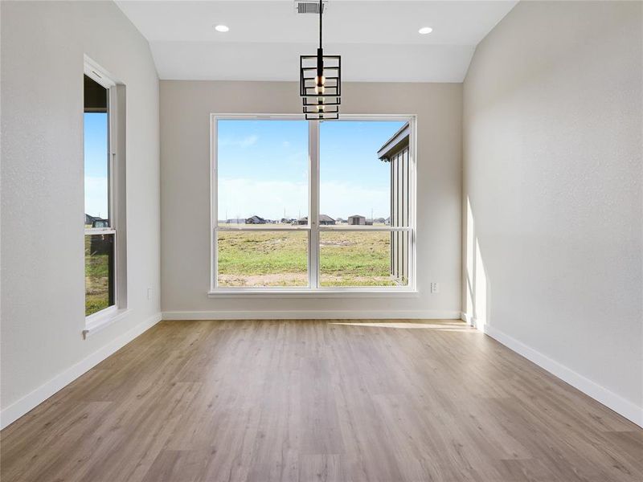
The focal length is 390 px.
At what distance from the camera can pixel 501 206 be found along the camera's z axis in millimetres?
3838

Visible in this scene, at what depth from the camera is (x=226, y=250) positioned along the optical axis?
4.88 meters

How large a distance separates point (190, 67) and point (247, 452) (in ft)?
13.6

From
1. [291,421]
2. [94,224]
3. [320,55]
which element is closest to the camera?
[291,421]

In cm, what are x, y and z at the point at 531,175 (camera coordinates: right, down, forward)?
(179, -56, 332)

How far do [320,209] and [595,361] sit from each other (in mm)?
3170

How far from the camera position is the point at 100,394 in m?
2.60

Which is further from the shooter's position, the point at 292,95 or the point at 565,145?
the point at 292,95

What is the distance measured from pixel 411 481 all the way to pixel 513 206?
273cm

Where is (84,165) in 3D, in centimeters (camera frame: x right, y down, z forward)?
(-193, -62, 318)

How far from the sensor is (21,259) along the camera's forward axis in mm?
2295

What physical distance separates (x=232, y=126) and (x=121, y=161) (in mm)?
1530

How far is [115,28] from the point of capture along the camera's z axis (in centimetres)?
352

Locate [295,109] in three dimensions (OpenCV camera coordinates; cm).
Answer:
(-32, -159, 473)

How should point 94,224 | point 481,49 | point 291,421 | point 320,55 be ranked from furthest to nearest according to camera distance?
point 481,49
point 94,224
point 320,55
point 291,421

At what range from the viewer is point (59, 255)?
8.74ft

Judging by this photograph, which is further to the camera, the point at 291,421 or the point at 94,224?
the point at 94,224

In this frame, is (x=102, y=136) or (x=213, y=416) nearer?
(x=213, y=416)

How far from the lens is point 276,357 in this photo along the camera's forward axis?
3.33m

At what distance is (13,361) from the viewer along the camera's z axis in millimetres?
2227

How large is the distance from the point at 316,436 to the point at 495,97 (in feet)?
11.9

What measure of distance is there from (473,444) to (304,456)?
86 cm

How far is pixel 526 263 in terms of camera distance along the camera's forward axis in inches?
134
